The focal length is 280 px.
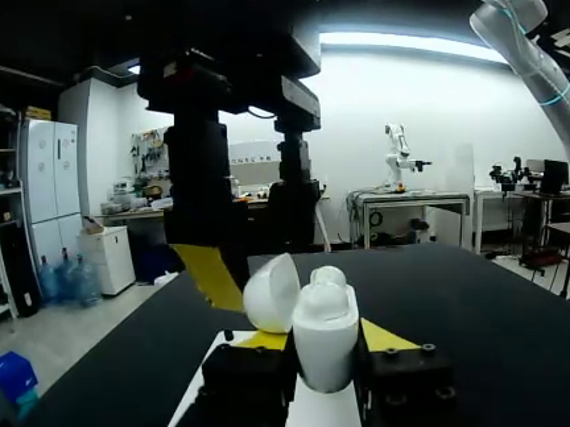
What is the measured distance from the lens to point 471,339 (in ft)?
0.808

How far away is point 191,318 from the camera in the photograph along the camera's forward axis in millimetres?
391

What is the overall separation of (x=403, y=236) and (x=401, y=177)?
27.80 inches

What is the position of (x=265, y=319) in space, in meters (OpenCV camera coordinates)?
(-0.007, 0.036, 0.091)

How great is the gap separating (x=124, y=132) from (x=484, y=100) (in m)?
4.829

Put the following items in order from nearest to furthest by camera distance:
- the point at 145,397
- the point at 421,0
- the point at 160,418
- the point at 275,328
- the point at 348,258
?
the point at 275,328, the point at 160,418, the point at 145,397, the point at 348,258, the point at 421,0

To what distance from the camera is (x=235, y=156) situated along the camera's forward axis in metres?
3.128

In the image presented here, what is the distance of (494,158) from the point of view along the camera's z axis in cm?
274.7

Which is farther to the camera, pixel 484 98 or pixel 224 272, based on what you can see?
pixel 484 98

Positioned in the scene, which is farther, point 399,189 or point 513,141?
point 513,141

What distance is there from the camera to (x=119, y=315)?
6.172 feet

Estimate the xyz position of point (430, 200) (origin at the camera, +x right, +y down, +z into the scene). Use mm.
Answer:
(1220, -110, 2117)

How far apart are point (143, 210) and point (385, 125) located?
2759mm

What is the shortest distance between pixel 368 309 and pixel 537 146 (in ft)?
13.803

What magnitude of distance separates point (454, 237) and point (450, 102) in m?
1.696

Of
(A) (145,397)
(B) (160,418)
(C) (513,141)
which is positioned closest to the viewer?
(B) (160,418)

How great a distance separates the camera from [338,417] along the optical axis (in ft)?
0.581

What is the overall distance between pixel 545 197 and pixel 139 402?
2.811m

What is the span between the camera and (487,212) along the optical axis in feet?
9.443

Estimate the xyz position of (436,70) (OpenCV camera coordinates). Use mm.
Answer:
(1808, -1825, 2768)

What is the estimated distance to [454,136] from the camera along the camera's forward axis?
110.44 inches

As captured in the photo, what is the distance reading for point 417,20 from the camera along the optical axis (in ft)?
7.551

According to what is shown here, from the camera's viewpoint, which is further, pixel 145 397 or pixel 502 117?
pixel 502 117
